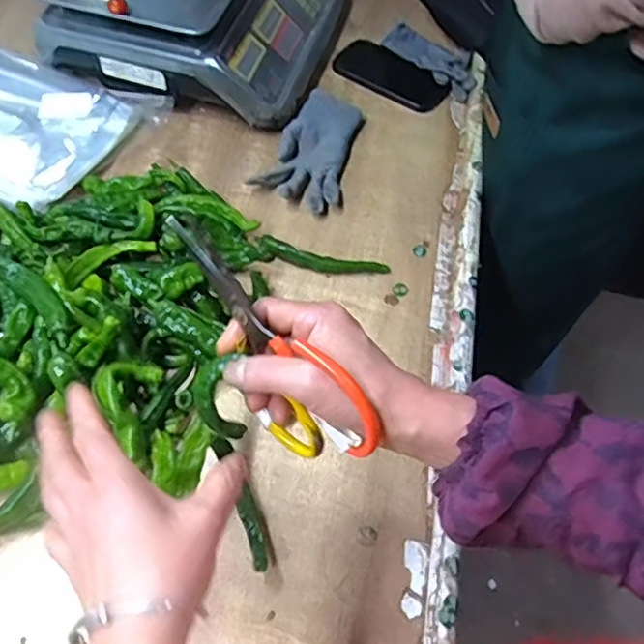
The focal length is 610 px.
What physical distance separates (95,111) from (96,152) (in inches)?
3.00

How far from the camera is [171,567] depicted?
29.7 centimetres

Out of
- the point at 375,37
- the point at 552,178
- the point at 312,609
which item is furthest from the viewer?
the point at 375,37

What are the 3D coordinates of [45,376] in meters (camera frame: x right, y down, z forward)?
(-0.244, 0.048, 0.544)

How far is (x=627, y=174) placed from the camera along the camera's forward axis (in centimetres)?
68.1

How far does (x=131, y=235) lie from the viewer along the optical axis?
0.66 m

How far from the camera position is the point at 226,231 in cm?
69.6

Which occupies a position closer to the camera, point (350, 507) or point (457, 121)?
point (350, 507)

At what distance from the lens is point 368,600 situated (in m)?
0.52

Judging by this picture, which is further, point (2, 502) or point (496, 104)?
point (496, 104)

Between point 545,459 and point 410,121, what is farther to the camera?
point 410,121

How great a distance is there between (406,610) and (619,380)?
146.3cm

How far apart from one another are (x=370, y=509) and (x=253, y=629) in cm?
14.0

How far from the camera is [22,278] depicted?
595mm

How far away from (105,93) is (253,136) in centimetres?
19.6

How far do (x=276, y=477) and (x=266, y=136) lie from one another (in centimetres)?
45.7

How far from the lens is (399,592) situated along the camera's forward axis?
522mm

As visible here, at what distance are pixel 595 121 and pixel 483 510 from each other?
1.519 ft

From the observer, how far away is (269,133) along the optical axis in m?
0.81

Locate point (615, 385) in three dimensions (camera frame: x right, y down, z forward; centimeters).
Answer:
(83.7, 18.1, 175.4)

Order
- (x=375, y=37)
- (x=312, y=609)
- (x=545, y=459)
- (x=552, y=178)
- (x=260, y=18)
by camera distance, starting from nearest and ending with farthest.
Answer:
(x=545, y=459) → (x=312, y=609) → (x=552, y=178) → (x=260, y=18) → (x=375, y=37)

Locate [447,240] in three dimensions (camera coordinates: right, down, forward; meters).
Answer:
(0.148, -0.096, 0.725)

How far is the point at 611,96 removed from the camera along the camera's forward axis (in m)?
0.60
